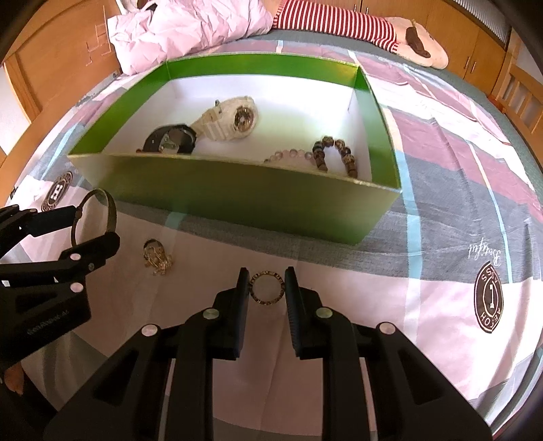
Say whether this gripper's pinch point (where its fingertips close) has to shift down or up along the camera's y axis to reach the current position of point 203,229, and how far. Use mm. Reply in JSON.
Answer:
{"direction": "up", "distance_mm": 30}

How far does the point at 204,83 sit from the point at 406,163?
29.2 cm

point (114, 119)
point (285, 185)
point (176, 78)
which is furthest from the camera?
point (176, 78)

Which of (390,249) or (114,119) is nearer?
(390,249)

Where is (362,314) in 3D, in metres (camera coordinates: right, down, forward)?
(0.068, 0.068, 0.130)

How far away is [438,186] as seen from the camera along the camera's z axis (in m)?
0.186

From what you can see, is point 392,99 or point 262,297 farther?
point 392,99

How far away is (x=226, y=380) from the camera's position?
110 millimetres

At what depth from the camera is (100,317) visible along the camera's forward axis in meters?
0.125

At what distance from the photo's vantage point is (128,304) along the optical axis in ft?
0.438

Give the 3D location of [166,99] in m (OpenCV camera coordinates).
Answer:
(-0.157, -0.186, 0.254)

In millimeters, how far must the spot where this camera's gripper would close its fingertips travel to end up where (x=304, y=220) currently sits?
45

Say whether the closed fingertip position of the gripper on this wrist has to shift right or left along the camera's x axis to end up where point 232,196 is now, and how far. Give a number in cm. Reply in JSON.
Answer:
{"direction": "left", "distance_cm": 2.4}

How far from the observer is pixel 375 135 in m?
0.139

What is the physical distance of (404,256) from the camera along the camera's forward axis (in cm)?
14.9

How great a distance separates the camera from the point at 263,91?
0.817 feet

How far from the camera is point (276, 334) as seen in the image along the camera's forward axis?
4.99 inches

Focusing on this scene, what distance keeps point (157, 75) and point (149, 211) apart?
20.9 cm

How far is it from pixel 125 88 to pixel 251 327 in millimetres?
549

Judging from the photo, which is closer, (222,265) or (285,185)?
(285,185)

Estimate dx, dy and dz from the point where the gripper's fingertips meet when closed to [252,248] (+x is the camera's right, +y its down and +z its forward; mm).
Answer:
(-13, -16, 28)

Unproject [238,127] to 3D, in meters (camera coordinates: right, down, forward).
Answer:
(-0.031, -0.098, 0.201)

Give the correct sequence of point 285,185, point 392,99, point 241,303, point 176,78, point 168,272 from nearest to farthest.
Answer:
point 241,303, point 285,185, point 168,272, point 176,78, point 392,99

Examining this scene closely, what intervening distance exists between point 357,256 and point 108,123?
0.289 m

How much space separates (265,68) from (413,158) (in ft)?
0.722

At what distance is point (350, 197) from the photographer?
0.107 meters

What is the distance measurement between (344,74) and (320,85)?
0.121ft
